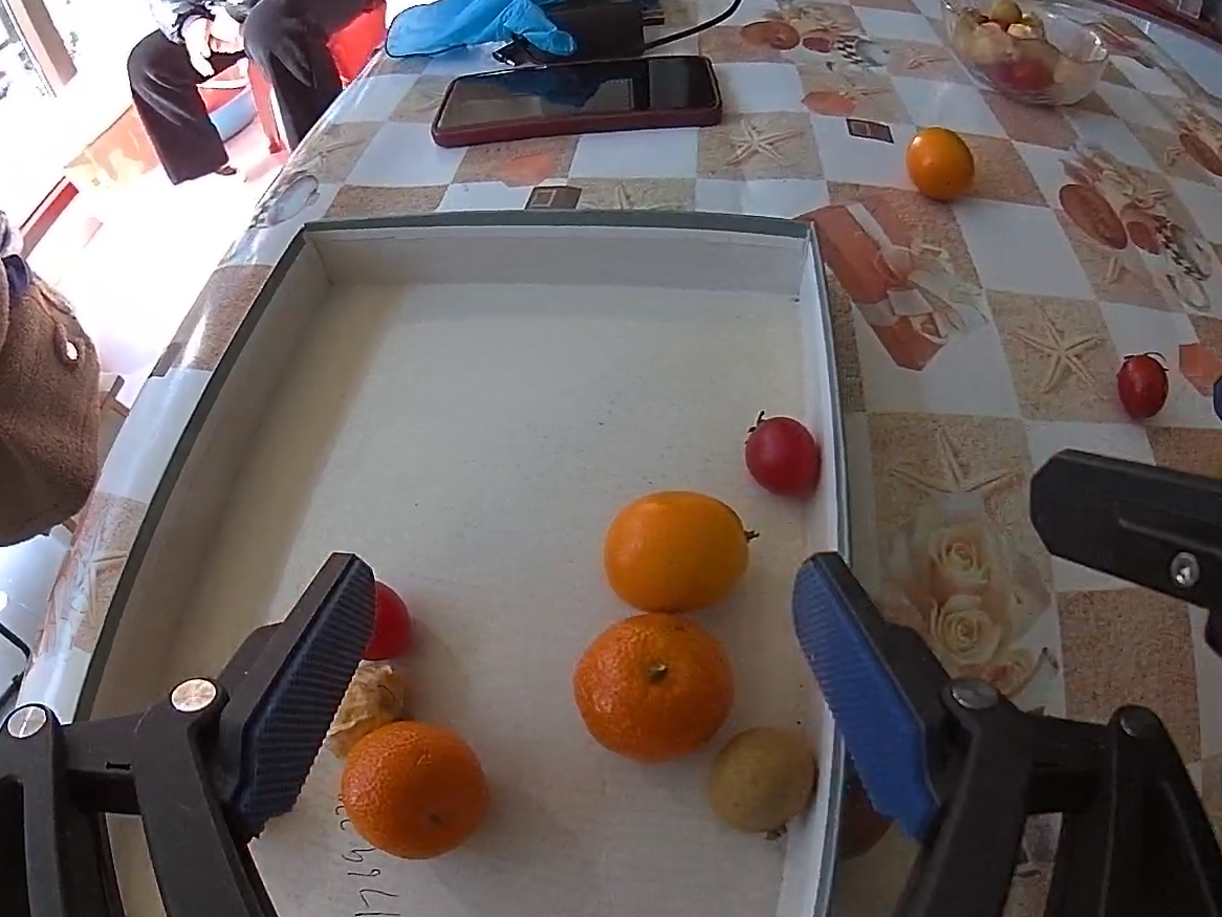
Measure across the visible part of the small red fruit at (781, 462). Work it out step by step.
True size ≈ 2.2 cm
Opposite edges: (776, 492), (789, 418)
Size in pixels = √((789 − 776)² + (492 − 418)²) = 75 px
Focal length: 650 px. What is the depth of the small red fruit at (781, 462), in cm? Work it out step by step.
Distance = focal length × true size ÷ size in pixels = 650 × 2.2 ÷ 75 = 19.1 cm
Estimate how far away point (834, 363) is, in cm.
17.7
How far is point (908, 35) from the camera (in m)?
0.377
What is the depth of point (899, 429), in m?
0.197
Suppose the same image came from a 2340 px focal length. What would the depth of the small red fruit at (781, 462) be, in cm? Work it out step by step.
Distance = focal length × true size ÷ size in pixels = 2340 × 2.2 ÷ 75 = 68.6 cm
